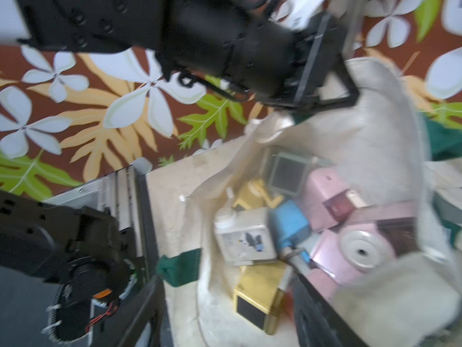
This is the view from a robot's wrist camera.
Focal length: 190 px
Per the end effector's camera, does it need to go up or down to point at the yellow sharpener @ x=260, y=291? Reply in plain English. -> The gripper, to aim squarely at the yellow sharpener @ x=260, y=291, must move in the image down.
